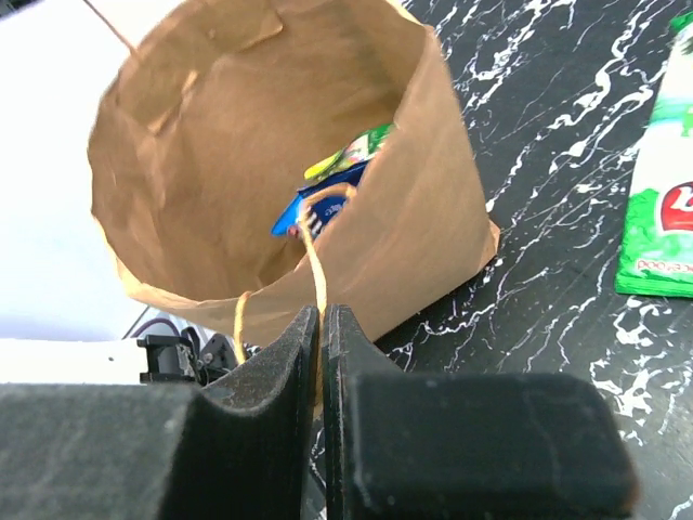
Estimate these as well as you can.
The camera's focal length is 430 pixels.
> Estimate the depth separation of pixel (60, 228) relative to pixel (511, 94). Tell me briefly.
13.1 centimetres farther.
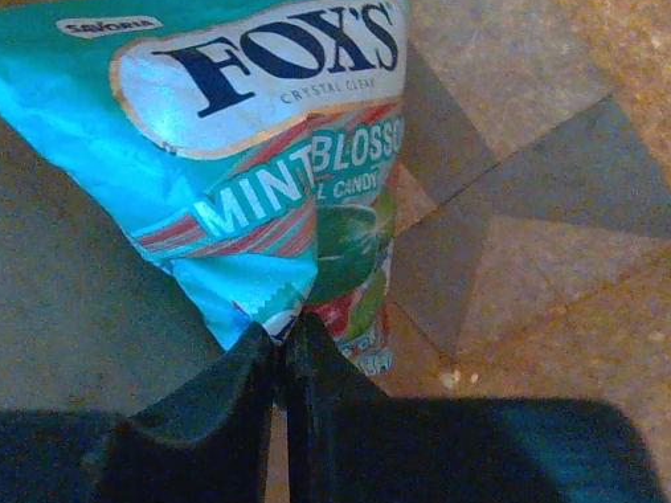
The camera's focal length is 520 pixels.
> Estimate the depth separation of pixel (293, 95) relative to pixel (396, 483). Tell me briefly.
10.5 centimetres farther.
